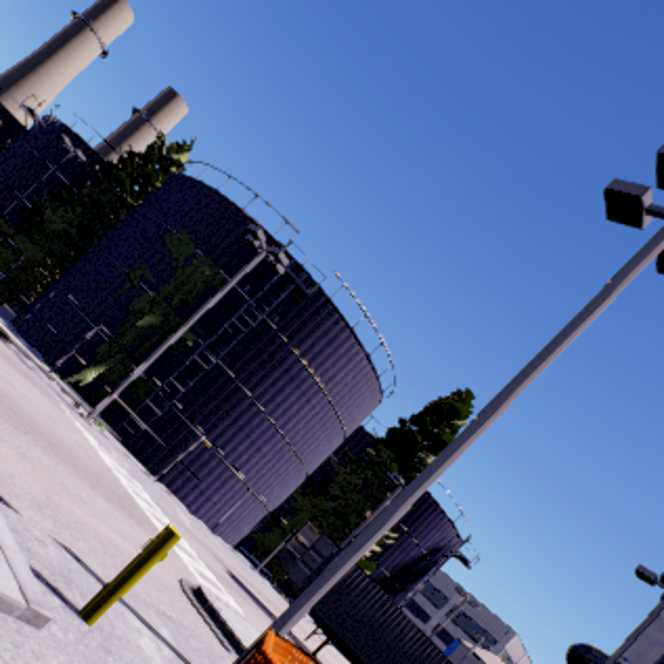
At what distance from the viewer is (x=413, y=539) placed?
1877 inches

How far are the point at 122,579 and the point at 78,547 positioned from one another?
120 inches

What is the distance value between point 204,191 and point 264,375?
33.3 ft

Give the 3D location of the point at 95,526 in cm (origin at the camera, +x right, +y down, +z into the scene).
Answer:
(-432, 353, 1133)

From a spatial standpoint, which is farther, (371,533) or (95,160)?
(95,160)

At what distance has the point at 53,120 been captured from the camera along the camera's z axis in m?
50.7

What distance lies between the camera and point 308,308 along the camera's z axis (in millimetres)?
33526

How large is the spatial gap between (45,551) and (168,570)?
716 centimetres

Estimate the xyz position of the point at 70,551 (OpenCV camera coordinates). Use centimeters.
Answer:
(-348, 290, 818)

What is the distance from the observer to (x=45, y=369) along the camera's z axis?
2642 centimetres

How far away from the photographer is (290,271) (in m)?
31.3

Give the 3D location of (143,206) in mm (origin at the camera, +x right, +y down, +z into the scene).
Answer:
(-10566, -6689, 37059)

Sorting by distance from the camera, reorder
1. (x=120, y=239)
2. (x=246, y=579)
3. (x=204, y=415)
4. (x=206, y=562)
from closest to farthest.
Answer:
1. (x=206, y=562)
2. (x=246, y=579)
3. (x=204, y=415)
4. (x=120, y=239)

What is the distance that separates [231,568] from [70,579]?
20.8 m

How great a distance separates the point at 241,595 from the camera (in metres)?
21.8

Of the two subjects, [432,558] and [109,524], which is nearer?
[109,524]

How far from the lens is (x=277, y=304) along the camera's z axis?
108 ft

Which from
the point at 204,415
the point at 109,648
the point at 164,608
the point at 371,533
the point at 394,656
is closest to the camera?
the point at 109,648

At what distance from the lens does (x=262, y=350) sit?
3263 cm

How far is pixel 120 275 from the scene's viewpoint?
109 ft

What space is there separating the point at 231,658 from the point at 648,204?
33.6 feet

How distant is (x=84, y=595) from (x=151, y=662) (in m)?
1.12

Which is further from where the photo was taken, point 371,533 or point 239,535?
point 239,535
